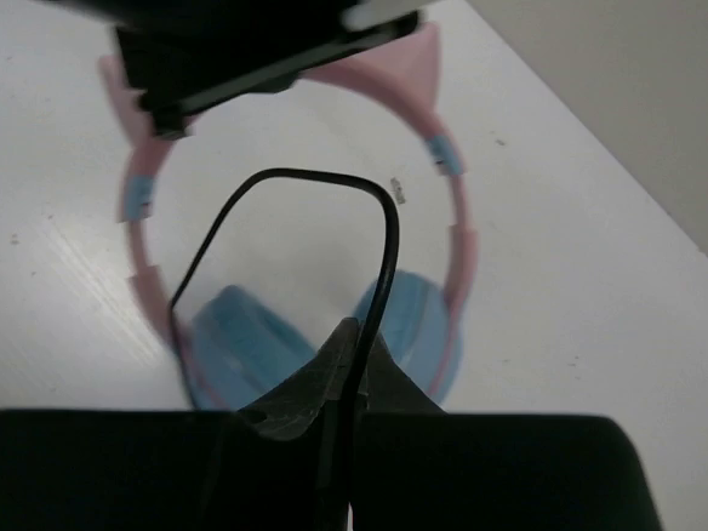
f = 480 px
proximity winner point (73, 224) vs point (372, 126) - Point (73, 224).
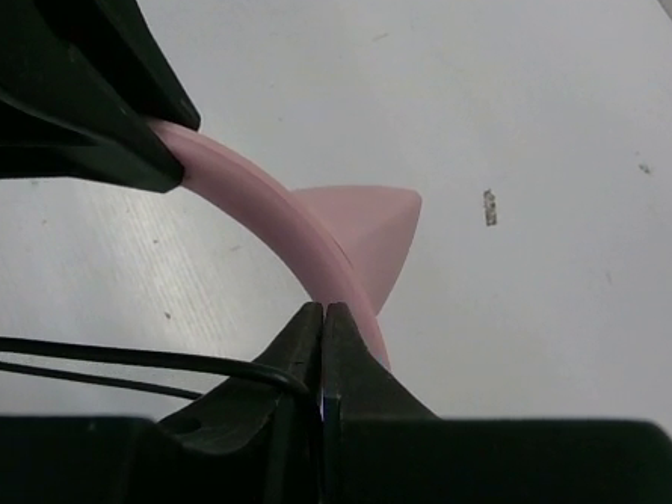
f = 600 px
proximity winner point (15, 0) vs point (295, 0) - Point (15, 0).
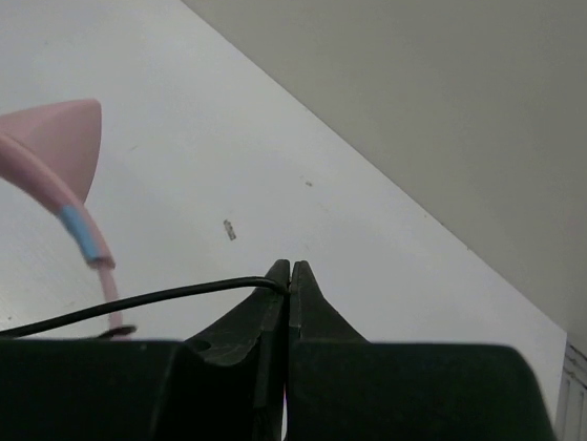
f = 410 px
proximity winner point (289, 83) vs point (564, 11) - Point (564, 11).
